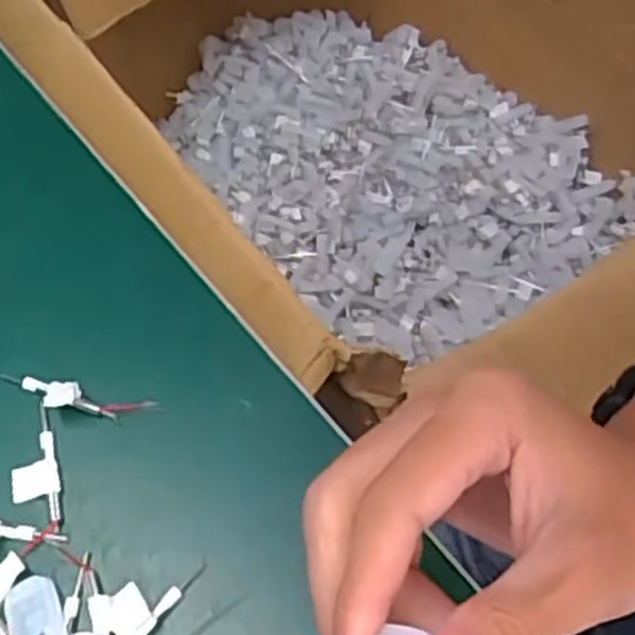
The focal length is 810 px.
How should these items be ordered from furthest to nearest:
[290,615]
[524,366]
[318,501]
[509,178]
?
[509,178] > [524,366] > [290,615] > [318,501]

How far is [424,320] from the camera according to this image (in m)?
0.831

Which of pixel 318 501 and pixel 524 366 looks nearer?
pixel 318 501

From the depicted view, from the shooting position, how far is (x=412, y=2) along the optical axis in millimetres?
862

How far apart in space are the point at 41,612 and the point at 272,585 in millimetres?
91

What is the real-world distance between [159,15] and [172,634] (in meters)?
0.689

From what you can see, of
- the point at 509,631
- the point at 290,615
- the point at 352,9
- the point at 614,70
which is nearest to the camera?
the point at 509,631

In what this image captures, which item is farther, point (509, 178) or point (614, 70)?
point (509, 178)

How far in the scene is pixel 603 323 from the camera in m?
0.500

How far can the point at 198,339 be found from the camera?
1.307 feet

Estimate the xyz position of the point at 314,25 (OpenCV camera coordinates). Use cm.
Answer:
(-0.3, -33.7, 90.1)

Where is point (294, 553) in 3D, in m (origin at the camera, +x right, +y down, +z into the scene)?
(-0.010, 0.098, 0.352)

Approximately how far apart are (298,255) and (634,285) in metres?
0.409

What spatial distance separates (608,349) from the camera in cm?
49.5

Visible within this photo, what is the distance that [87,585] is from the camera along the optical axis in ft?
1.105

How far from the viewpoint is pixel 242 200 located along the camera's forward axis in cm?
85.5

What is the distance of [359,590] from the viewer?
0.207 meters

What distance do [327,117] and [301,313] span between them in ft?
1.688

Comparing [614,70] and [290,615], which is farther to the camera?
[614,70]

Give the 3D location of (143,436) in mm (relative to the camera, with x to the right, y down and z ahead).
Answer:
(-78, 52, 371)

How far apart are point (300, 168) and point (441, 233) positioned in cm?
16.6

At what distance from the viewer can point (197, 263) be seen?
41.8 cm

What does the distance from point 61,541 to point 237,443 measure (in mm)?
83
